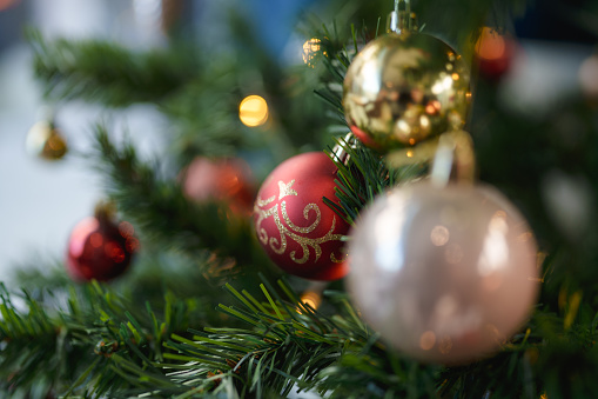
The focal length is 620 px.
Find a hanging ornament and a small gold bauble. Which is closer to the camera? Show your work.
Hanging ornament: at (444, 264), depth: about 20.3 cm
Small gold bauble: at (405, 91), depth: about 24.4 cm
Comparison: 20.3 < 24.4
Closer to the camera: hanging ornament
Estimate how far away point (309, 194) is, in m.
0.28
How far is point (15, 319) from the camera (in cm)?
29.5
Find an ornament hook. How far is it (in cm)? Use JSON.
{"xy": [454, 159], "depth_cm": 23.0}
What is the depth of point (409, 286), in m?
0.20
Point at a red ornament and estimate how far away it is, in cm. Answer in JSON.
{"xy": [302, 218], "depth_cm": 28.4}
